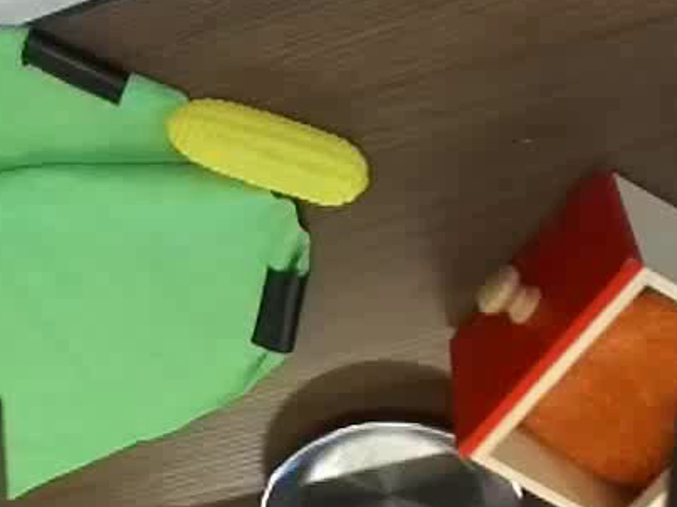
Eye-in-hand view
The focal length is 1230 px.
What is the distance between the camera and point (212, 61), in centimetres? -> ~55.6 cm
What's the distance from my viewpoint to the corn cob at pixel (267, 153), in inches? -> ~21.9 in
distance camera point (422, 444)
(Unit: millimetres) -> ~664 mm
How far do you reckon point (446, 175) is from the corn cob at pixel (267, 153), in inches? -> ~3.3 in
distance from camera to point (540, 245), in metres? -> ~0.568 m
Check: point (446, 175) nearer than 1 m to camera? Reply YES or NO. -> YES
